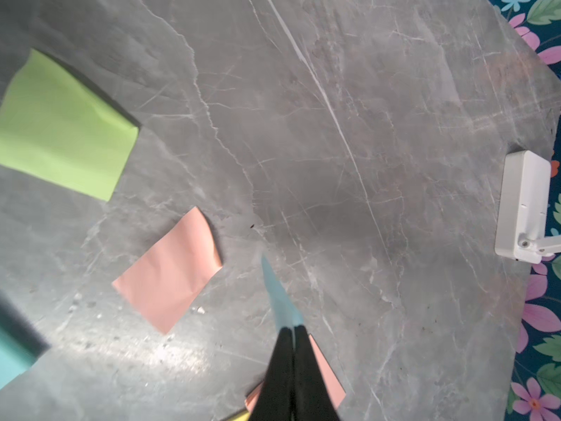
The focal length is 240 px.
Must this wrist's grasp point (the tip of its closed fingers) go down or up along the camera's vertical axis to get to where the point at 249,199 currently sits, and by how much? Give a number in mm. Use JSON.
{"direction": "up", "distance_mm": 58}

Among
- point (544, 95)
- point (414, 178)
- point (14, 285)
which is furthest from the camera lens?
point (544, 95)

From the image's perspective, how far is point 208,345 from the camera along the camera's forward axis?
0.660ft

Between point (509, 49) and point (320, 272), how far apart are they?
0.435 meters

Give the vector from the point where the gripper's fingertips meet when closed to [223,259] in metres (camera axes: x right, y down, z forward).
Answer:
(-0.051, -0.010, 0.109)

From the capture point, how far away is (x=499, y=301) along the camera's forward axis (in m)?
0.334

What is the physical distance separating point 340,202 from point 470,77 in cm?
26.4

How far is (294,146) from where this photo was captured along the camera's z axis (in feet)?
0.741

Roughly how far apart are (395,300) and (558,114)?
45.2 centimetres

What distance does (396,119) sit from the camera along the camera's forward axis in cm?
26.7

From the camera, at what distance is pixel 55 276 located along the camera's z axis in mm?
167

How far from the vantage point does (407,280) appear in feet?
0.899

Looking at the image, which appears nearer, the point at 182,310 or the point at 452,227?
the point at 182,310

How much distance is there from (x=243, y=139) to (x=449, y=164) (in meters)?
0.265

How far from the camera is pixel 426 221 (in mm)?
284

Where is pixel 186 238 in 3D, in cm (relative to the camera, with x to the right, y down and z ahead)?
(-7.3, 2.0, 18.7)

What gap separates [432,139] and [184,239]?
301 millimetres

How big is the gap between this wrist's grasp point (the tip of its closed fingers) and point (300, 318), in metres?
0.142

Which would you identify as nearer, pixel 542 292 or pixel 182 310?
pixel 182 310

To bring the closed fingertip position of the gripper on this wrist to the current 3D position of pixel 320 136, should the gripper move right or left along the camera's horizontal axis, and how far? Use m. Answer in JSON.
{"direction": "right", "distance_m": 0.038}

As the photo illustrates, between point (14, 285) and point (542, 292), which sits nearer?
point (14, 285)

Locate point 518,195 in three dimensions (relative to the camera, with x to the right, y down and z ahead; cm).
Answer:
(32.9, -2.0, 31.7)

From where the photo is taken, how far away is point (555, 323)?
0.366 metres

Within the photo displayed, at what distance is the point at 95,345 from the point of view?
0.175m

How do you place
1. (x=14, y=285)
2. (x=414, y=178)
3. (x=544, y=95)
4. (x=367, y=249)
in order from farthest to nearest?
(x=544, y=95) → (x=414, y=178) → (x=367, y=249) → (x=14, y=285)

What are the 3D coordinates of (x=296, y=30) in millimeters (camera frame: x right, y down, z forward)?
(16, -164, 226)

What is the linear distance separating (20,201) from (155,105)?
106 millimetres
